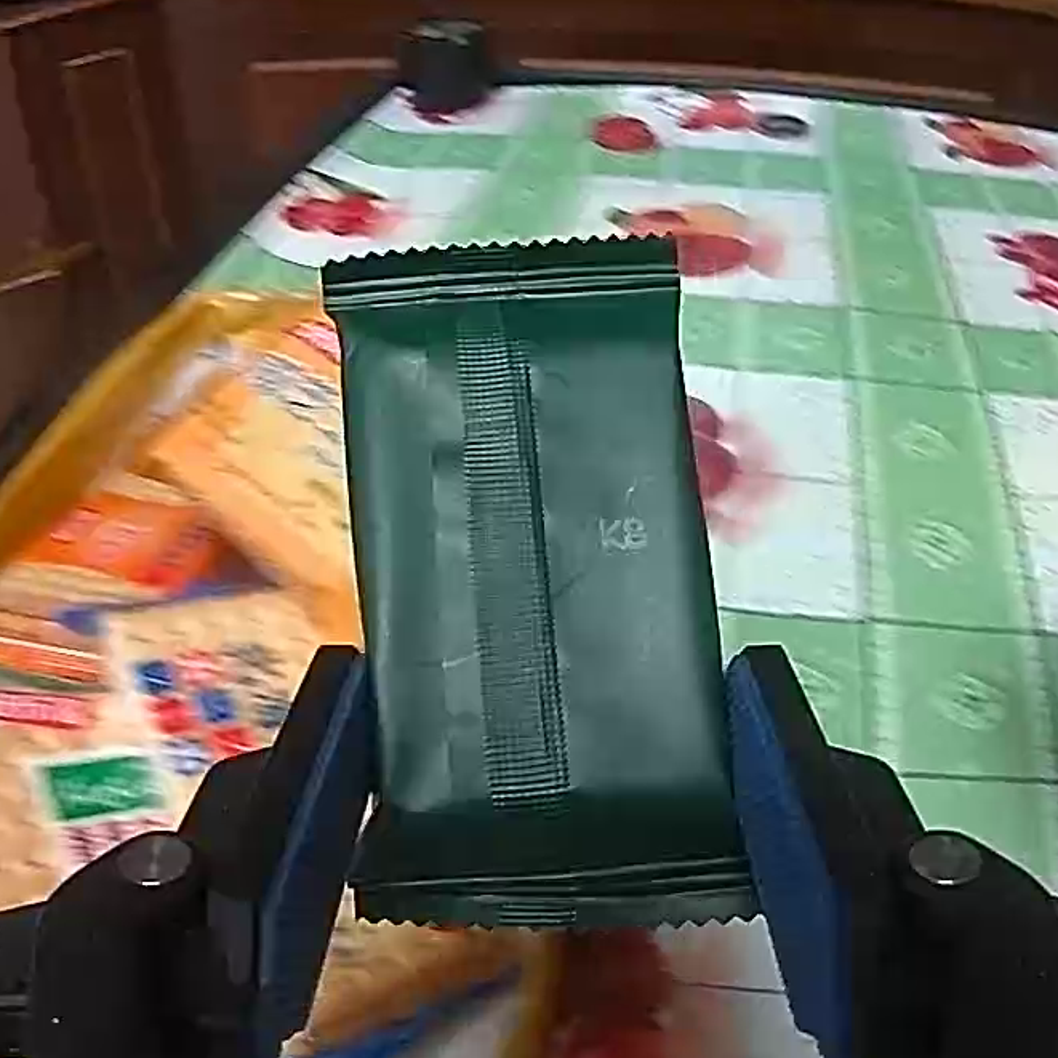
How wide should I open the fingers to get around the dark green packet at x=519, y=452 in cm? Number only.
4.3
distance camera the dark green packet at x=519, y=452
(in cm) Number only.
12.3
